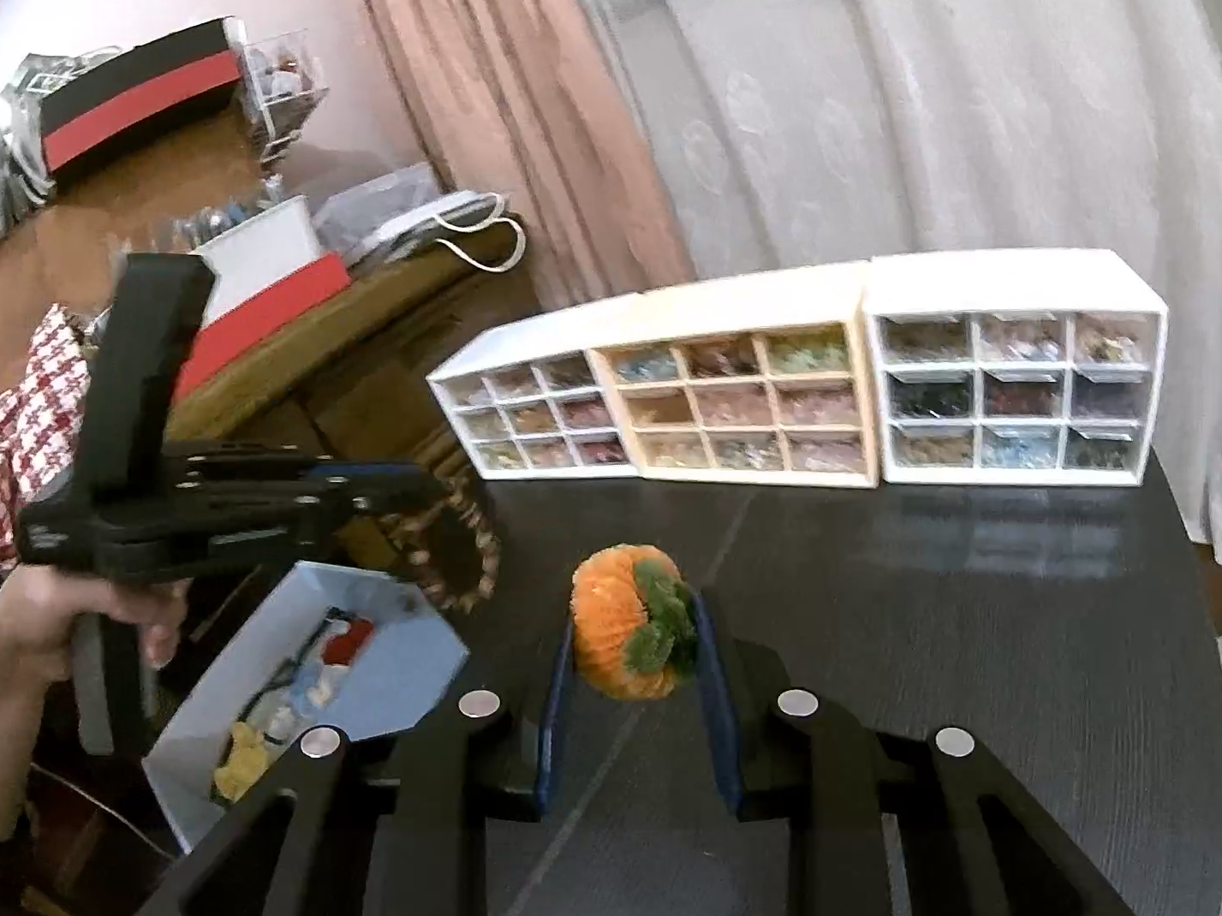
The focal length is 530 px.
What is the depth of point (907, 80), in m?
0.480
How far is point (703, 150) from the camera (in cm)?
71.6
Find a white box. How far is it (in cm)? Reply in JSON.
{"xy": [1016, 365], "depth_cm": 22.6}
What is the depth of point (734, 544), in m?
0.316
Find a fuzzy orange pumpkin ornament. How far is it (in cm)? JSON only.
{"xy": [630, 600], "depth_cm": 10.9}
